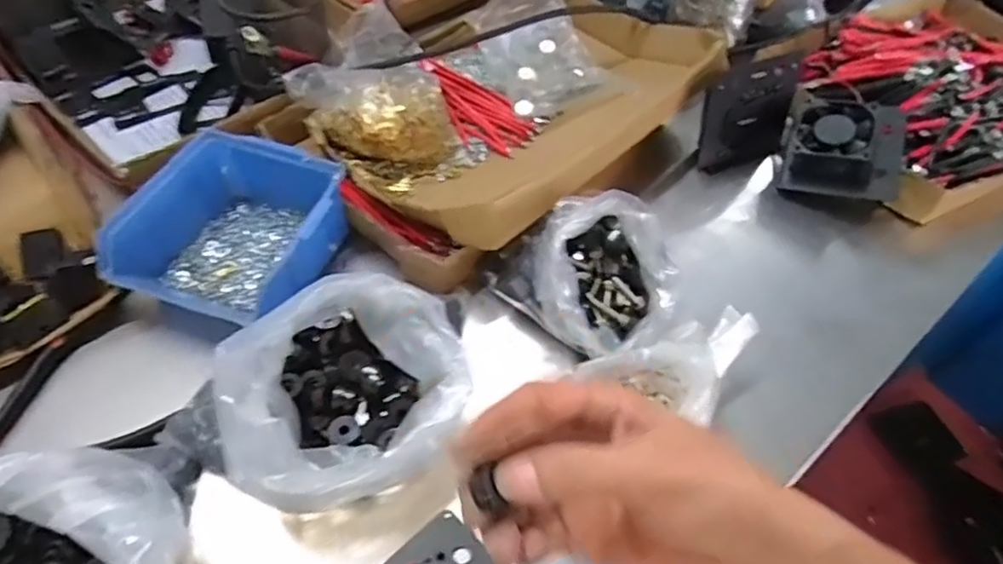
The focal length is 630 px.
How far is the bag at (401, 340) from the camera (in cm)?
37.3
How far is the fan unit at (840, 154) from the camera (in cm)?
54.0
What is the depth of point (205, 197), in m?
0.425
